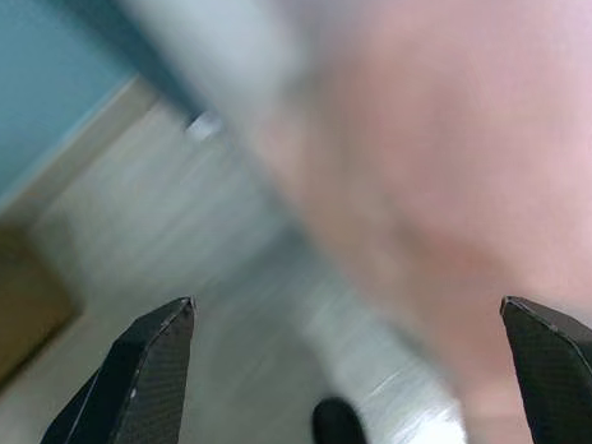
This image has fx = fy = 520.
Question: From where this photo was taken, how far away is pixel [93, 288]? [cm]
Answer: 80.9 cm.

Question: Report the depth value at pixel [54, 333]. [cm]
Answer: 80.5 cm.

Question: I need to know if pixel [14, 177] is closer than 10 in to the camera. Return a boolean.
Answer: False

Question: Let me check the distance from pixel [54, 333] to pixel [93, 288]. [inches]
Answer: 3.7 in.

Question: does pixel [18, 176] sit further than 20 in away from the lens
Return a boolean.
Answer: True

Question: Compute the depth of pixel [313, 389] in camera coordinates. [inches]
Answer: 26.5 in.

